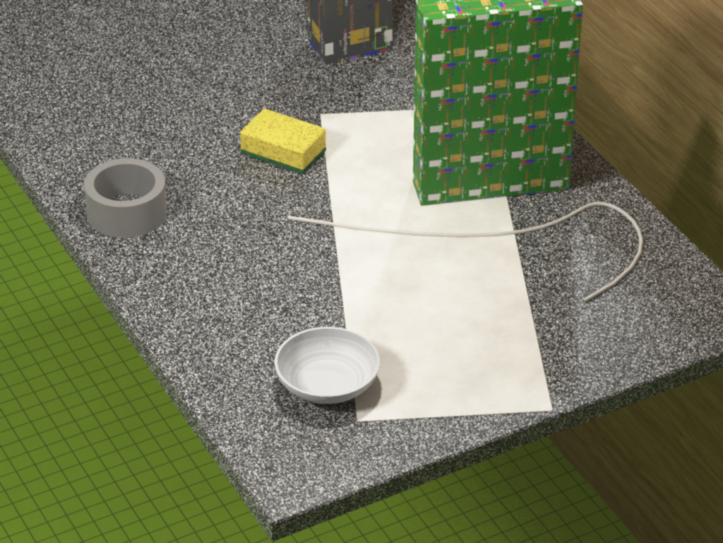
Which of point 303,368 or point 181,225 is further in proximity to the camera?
point 181,225

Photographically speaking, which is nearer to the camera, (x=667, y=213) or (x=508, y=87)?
(x=508, y=87)

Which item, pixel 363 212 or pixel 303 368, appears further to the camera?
pixel 363 212

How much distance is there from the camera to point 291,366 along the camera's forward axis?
2.704 meters

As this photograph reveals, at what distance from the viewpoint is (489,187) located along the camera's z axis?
2.956 metres

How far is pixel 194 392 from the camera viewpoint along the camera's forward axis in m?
2.688

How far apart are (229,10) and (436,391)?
0.838m

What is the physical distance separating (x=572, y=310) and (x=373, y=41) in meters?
0.589

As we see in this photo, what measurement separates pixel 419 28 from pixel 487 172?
223 mm

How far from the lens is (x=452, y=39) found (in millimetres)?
2805

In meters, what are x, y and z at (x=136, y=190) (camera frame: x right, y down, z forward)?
(-0.282, -0.102, 2.968)

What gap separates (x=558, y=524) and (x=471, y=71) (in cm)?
109.1

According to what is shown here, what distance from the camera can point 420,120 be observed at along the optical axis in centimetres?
288.7

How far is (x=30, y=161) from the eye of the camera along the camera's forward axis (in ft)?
9.930

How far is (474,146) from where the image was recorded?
2.911m

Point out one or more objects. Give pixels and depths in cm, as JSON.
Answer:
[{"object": "bowl", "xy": [327, 364], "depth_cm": 271.7}]

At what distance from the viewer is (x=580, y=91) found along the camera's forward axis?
3407 mm

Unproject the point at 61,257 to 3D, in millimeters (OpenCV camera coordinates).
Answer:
(-535, -25, 4220)
